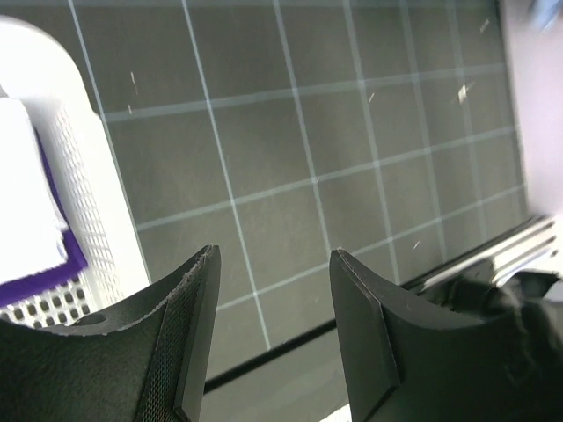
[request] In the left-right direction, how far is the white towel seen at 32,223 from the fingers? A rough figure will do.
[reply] Left by 19 cm
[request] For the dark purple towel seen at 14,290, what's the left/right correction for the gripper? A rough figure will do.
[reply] Left by 21 cm
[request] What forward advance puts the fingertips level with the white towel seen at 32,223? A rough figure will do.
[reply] 8 cm
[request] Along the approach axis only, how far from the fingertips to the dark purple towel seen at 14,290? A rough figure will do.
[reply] 5 cm
